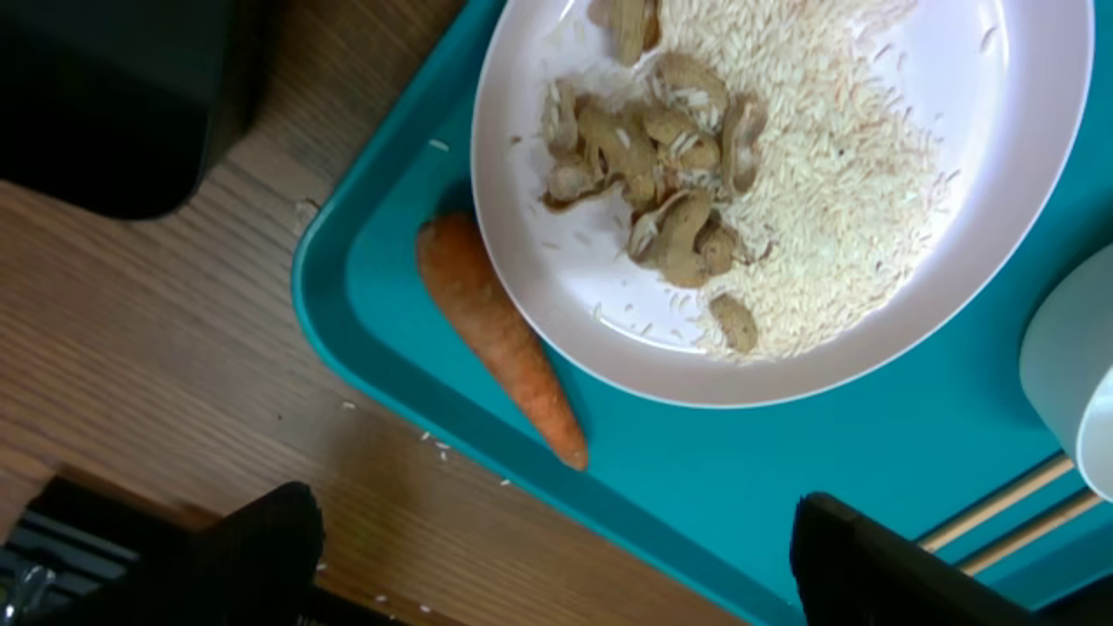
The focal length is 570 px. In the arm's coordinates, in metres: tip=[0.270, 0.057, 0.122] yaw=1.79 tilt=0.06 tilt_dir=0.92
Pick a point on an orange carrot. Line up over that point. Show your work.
Orange carrot: pixel (454, 263)
Where the gripper would land: (545, 244)
Gap right in the picture ~ -0.029 m
Gap up in the picture ~ 0.002 m
Picture right, in the arm's axes = (cos(yaw), sin(yaw)) = (cos(1.79), sin(1.79)) = (-0.217, 0.976)
Picture up, in the arm's axes = (-sin(yaw), cos(yaw)) = (-0.976, -0.217)
Move = gap right * picture right + gap up * picture up = -0.029 * (-0.217, 0.976) + 0.002 * (-0.976, -0.217) = (0.004, -0.029) m
Target = tip + move = (0.270, 0.057) + (0.004, -0.029) = (0.274, 0.028) m
Length of the move = sqrt(0.004**2 + (-0.029)**2) = 0.029 m
Lined up already (within 0.02 m)? 0.029 >= 0.02, so no
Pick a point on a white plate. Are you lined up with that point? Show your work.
White plate: pixel (1006, 93)
Where the gripper would land: (545, 244)
Gap right in the picture ~ 0.148 m
Gap up in the picture ~ 0.053 m
Picture right, in the arm's axes = (cos(yaw), sin(yaw)) = (cos(1.79), sin(1.79)) = (-0.217, 0.976)
Picture up, in the arm's axes = (-sin(yaw), cos(yaw)) = (-0.976, -0.217)
Move = gap right * picture right + gap up * picture up = 0.148 * (-0.217, 0.976) + 0.053 * (-0.976, -0.217) = (-0.084, 0.133) m
Target = tip + move = (0.270, 0.057) + (-0.084, 0.133) = (0.186, 0.190) m
Length of the move = sqrt((-0.084)**2 + 0.133**2) = 0.157 m
Lined up (within 0.02 m)? 0.157 >= 0.02, so no
